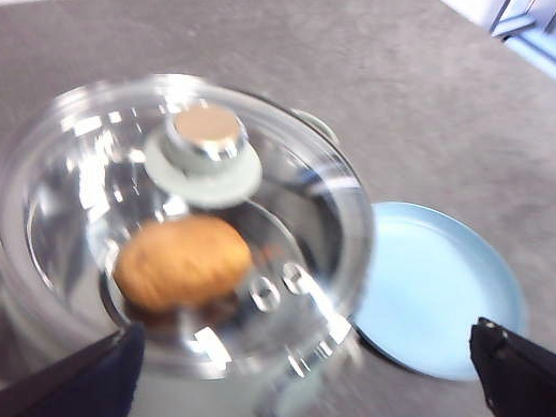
Operator: By how much, and which way, is the orange-brown potato located at (182, 261) off to the side of the gripper, in m?
Robot: 0.087 m to the left
Operator: What forward distance along the approach axis separates the fingertips from the orange-brown potato located at (182, 261), in m?
Robot: 0.191 m
